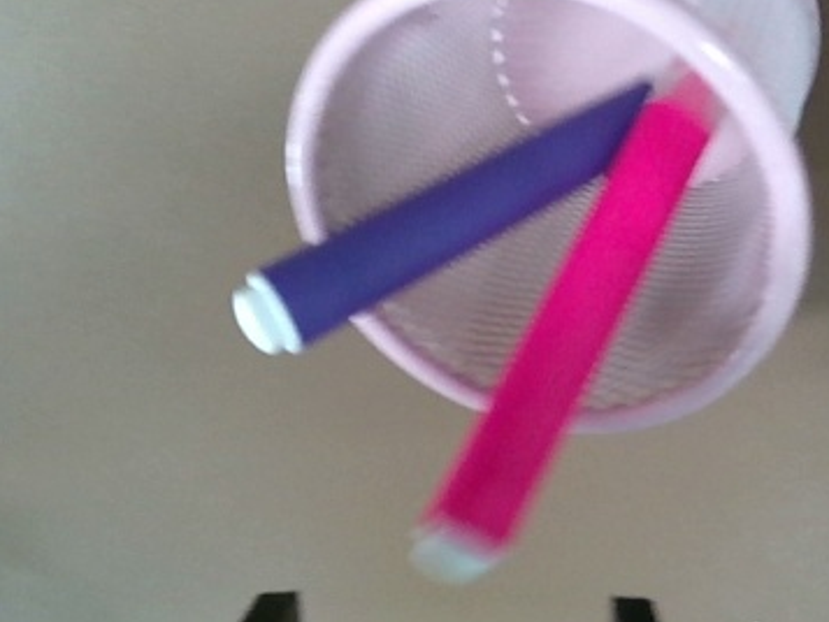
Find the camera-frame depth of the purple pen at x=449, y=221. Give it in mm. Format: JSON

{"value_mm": 142}

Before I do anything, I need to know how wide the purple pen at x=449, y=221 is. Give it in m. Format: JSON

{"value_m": 0.012}

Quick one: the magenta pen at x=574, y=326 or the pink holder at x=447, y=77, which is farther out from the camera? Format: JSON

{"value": "pink holder"}

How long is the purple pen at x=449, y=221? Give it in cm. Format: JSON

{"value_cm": 7.2}

